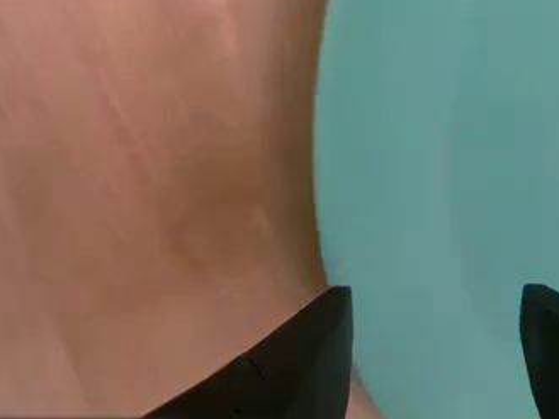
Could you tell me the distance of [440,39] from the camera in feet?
0.401

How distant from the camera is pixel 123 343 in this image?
11.9 centimetres

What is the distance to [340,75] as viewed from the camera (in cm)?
11.5

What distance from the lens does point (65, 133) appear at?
0.108m

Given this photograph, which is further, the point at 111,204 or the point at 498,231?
the point at 498,231

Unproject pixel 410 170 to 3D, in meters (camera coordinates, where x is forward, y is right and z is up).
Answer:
(0.126, 0.031, 0.009)

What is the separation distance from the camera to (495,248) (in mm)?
138

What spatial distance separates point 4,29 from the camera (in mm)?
103

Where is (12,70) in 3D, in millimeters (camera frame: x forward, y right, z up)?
(104, -45, 24)

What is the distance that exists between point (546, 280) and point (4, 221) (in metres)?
0.130

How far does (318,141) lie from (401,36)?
0.030m

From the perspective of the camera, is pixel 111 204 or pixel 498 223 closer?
pixel 111 204

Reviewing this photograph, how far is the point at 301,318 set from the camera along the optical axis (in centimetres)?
8.9

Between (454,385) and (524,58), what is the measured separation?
0.284ft

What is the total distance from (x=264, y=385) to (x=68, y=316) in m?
0.061

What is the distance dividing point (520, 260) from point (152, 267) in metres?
0.093

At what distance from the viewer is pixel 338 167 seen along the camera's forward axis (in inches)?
4.65

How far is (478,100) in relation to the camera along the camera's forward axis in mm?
128

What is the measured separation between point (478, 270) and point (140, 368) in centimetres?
8.3

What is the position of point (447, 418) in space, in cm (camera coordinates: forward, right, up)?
(14.0, 4.4, -5.5)
